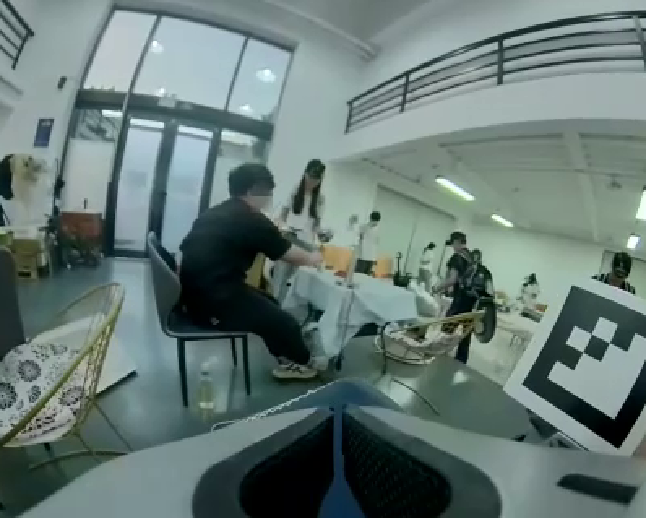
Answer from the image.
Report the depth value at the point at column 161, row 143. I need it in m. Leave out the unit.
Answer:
3.58
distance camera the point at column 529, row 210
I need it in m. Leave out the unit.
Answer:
4.31
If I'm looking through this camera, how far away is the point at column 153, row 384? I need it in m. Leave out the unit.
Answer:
1.12
